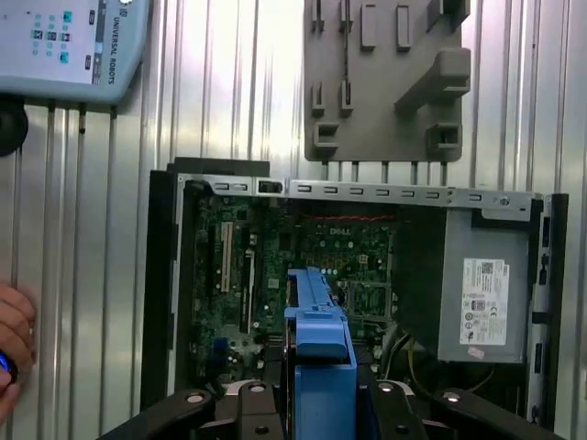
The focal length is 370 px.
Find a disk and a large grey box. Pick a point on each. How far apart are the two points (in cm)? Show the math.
Disk: pixel (321, 368), depth ≈ 12.8 cm
Large grey box: pixel (481, 293), depth ≈ 32.7 cm
Gap in the image plane ≈ 16.2 cm
Depth gap = 32.7 − 12.8 = 19.9 cm
Distance = √(gap in the image plane² + depth gap²) = √(16.2² + 19.9²) = 25.7 cm
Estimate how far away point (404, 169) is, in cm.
48.4
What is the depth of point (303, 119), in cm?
48.0
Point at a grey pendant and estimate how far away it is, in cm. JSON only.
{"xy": [74, 41], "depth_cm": 44.1}
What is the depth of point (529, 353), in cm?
32.1
